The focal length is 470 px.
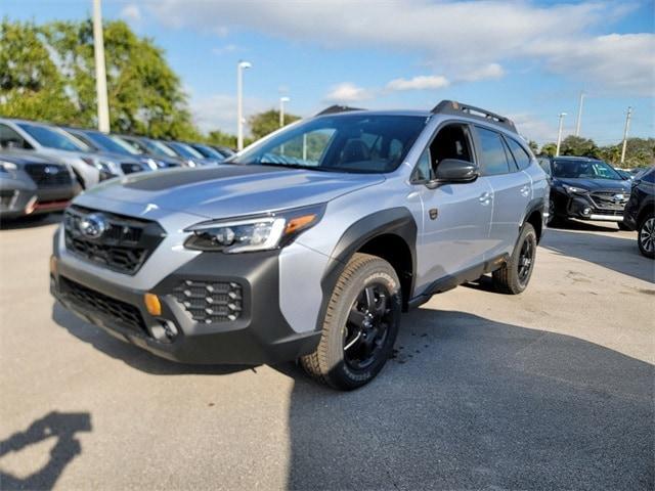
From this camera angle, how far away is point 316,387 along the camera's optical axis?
2777mm

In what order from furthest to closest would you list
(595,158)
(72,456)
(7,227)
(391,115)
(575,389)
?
(595,158) > (7,227) > (391,115) > (575,389) > (72,456)

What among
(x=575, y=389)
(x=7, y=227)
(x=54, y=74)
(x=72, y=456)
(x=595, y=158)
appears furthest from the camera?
(x=54, y=74)

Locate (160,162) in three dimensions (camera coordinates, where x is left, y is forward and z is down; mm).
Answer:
(3816, 10672, -1902)

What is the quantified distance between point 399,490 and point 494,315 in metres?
2.56

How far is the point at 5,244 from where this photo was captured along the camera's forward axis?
238 inches

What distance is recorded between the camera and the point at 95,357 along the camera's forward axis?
3.04 m

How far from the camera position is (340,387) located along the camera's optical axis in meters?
2.64

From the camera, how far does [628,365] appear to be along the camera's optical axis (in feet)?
10.7

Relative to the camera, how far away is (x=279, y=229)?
85.7 inches

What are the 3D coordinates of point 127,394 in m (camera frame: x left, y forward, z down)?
(1.13, 2.63, 0.84)

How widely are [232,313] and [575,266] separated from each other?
583cm

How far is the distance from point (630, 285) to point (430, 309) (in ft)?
9.75

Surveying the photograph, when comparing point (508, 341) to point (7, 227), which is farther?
point (7, 227)

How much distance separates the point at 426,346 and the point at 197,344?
6.14ft

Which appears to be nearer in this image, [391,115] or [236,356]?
[236,356]

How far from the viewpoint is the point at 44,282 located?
454 cm

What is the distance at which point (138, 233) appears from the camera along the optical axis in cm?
225

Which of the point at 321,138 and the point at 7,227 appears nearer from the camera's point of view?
the point at 321,138

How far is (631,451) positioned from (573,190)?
9.28 meters

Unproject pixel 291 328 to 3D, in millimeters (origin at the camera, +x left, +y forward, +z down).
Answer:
(174, 2244, 400)

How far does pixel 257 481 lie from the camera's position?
6.59ft

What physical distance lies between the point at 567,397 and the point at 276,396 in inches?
68.0
